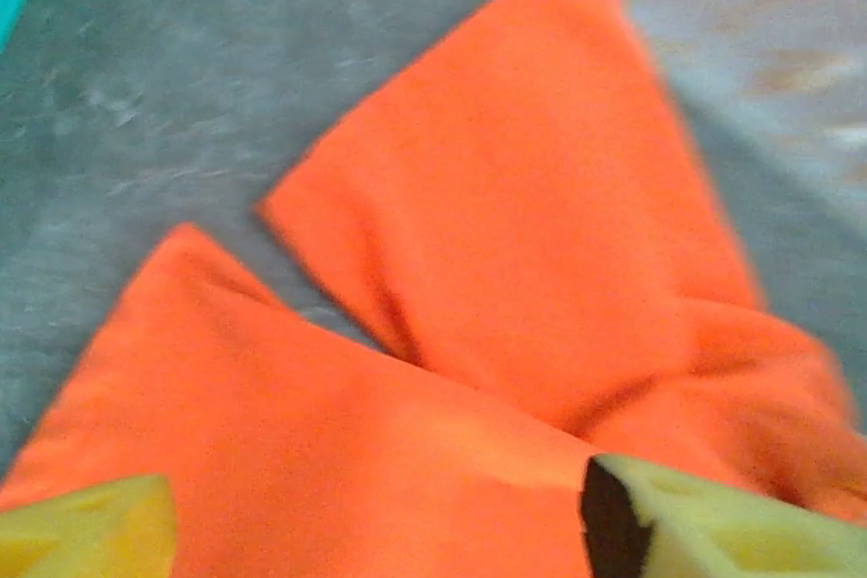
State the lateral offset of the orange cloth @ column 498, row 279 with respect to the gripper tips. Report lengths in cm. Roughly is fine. Right by 6 centimeters
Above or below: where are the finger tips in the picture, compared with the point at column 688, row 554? Above
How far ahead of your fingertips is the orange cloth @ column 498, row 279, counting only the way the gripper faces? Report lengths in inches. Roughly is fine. 8 inches
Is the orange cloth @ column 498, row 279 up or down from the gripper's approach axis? Down
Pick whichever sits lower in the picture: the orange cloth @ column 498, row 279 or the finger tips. The finger tips
